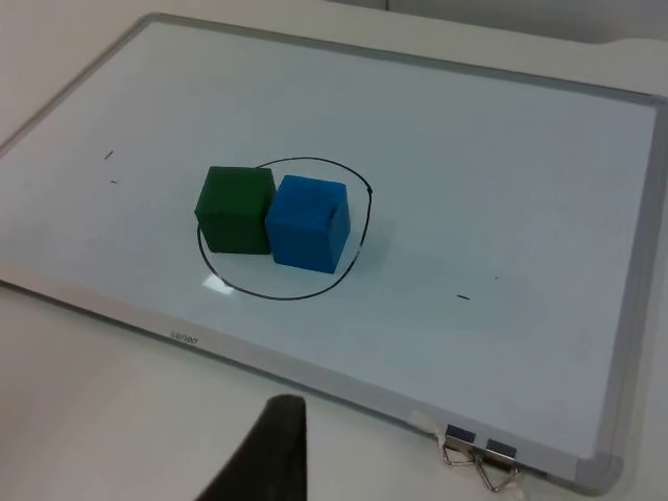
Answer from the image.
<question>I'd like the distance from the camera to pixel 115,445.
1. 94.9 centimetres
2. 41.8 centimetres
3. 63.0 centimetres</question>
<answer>2</answer>
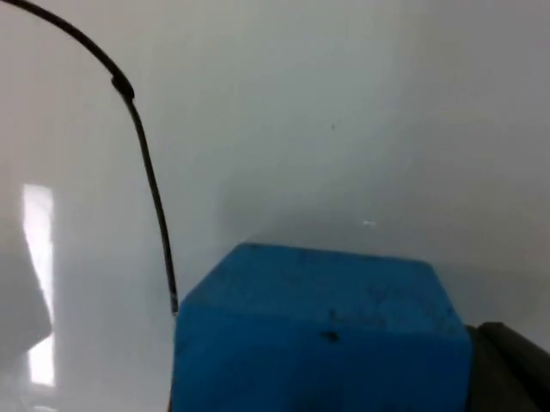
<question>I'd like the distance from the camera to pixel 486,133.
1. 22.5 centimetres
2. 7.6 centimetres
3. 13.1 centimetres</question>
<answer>3</answer>
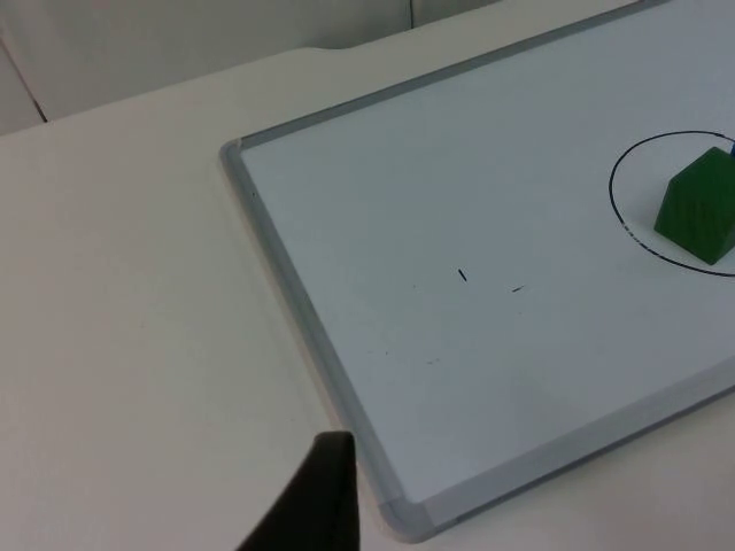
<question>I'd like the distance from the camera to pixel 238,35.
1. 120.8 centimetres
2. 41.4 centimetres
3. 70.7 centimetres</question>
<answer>3</answer>
